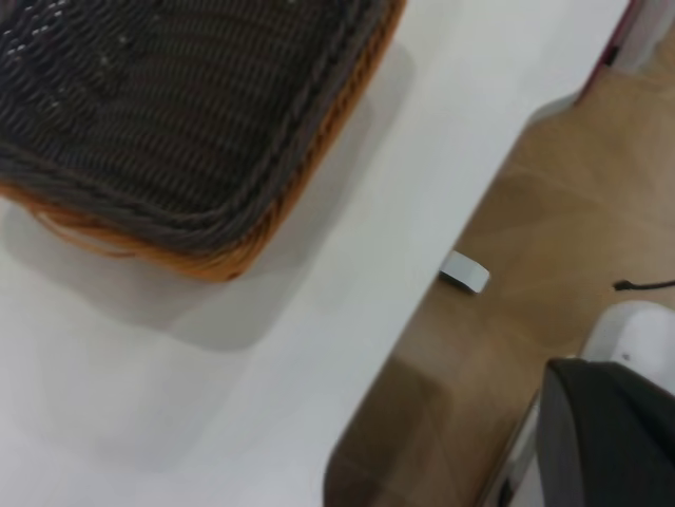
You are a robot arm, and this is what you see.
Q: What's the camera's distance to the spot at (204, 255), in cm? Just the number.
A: 31.7
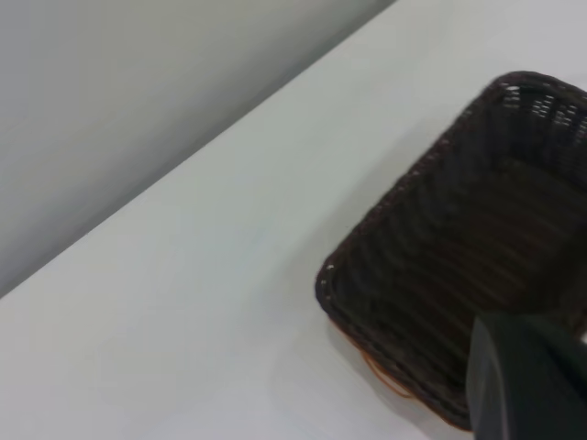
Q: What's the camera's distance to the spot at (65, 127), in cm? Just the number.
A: 67.2
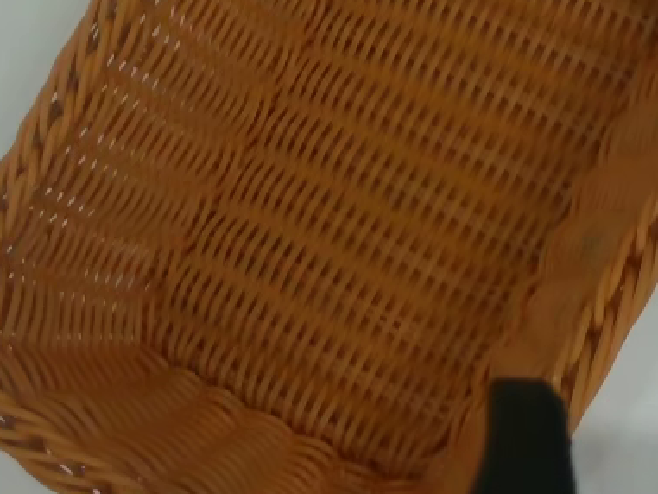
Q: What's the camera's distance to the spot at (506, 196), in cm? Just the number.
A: 38.6
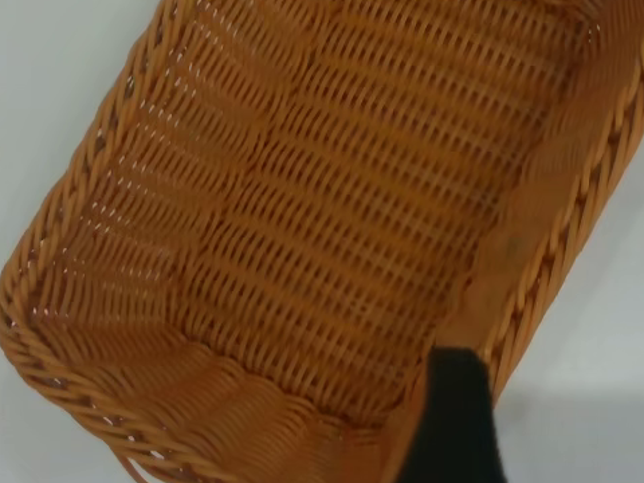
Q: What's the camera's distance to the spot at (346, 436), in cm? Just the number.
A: 36.9
